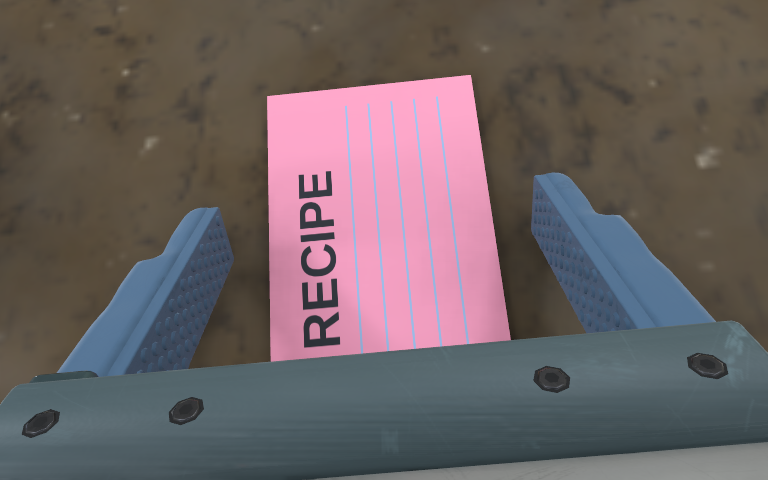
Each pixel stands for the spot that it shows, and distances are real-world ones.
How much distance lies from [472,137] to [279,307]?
0.291 ft

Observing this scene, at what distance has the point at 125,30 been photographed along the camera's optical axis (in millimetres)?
208

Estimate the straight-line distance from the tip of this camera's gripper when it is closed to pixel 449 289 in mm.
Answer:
33

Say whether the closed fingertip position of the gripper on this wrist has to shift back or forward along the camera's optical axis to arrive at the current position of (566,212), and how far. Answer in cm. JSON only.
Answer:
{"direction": "back", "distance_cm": 2.9}

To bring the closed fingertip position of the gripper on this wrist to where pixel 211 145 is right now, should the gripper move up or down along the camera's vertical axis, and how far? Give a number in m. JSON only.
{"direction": "up", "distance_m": 0.028}

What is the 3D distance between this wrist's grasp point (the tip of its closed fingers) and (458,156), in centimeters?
3.9

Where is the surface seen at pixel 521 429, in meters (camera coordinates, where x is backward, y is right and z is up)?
(-0.063, 0.017, -0.023)

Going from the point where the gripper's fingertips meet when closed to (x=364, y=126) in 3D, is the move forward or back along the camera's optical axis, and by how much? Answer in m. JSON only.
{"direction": "forward", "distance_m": 0.022}

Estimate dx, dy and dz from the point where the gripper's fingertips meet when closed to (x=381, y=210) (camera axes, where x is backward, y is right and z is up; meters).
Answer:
(-0.012, 0.001, 0.003)

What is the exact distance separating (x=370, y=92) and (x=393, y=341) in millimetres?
91

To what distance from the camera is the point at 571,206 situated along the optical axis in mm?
137

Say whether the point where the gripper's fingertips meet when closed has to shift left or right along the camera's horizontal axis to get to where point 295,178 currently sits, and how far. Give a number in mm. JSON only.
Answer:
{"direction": "left", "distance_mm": 29}

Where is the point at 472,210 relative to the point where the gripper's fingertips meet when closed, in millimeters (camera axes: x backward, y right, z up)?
(-10, 32, 3)

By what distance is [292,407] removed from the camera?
0.07 meters

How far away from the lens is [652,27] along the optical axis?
0.635ft

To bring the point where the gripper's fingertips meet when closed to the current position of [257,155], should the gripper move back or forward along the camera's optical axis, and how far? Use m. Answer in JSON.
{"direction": "forward", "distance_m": 0.024}

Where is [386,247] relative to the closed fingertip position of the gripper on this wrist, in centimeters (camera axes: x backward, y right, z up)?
(-0.8, 0.3, -0.9)

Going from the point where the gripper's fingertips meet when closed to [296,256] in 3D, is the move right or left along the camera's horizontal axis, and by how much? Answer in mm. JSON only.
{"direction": "left", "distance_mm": 28}

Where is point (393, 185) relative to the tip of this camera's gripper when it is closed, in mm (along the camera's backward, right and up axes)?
(-15, 5, 12)

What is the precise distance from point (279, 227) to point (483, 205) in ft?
0.23
